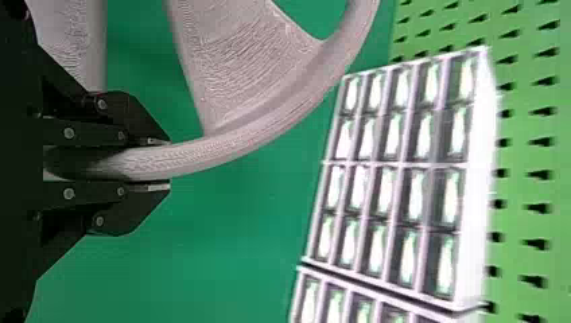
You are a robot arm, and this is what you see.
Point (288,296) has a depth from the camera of 0.437 meters.
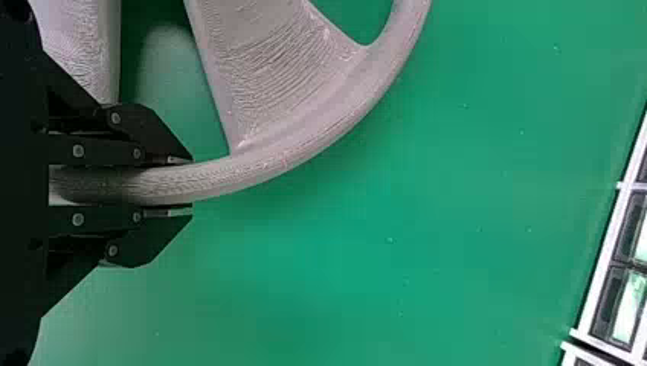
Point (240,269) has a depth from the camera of 0.190 meters.
